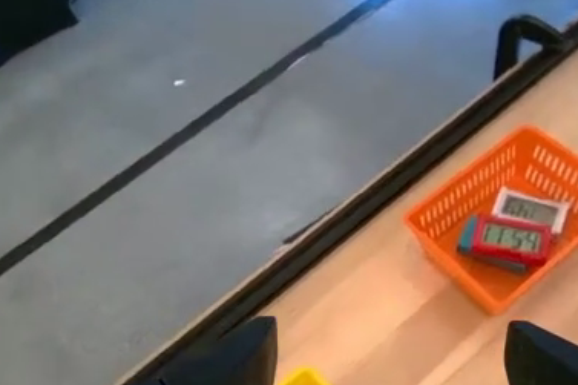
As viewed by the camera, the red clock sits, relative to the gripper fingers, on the right.
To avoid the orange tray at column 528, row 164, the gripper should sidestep left.
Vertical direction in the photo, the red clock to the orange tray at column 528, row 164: up.
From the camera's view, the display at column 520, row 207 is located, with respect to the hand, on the right.
